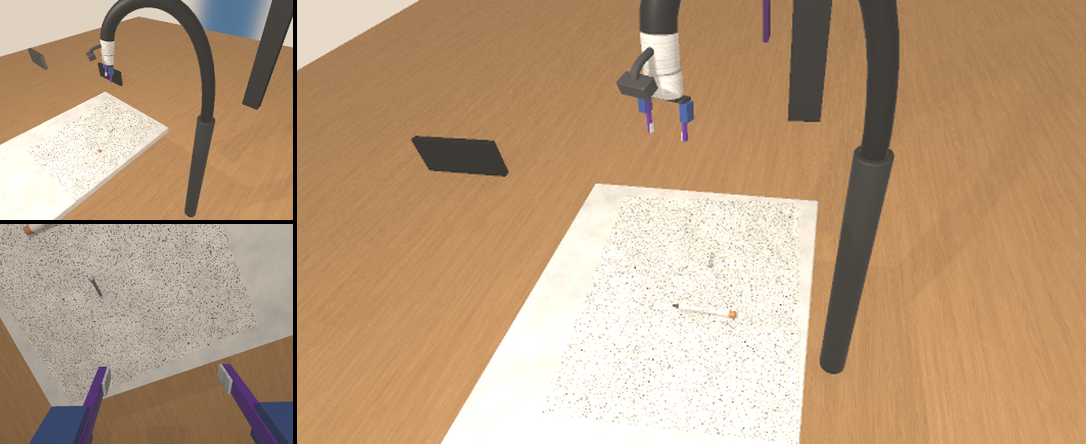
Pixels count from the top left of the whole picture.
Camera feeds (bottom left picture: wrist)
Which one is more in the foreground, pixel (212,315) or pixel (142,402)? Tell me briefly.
Pixel (212,315), I think.
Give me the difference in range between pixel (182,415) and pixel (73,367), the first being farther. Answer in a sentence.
Pixel (182,415) is 1080 mm farther back.
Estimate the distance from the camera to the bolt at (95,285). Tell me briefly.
About 332 mm from the camera.
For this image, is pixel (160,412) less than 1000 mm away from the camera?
No.
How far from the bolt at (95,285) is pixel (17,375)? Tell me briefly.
~1437 mm
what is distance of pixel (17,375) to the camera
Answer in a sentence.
It's roughly 1422 mm from the lens.
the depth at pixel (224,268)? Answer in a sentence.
It's roughly 325 mm from the lens.
